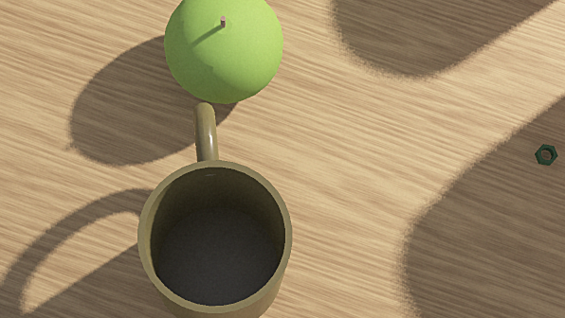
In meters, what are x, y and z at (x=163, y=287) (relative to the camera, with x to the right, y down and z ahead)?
(-0.050, 0.053, 0.479)

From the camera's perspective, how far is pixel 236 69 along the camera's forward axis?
0.553m

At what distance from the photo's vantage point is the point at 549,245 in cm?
58.8

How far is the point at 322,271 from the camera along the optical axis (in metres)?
0.581

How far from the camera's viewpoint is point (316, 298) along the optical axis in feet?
1.894

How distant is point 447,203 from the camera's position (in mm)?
591

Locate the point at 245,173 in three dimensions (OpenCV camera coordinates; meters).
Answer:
(-0.016, 0.006, 0.492)

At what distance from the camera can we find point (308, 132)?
59.7 cm

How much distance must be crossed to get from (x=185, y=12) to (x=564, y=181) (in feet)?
0.697

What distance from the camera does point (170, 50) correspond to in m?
0.562

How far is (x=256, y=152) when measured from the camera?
59.3cm

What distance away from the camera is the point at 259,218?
0.567 metres

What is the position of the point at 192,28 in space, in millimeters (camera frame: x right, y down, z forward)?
(-43, -62, 552)
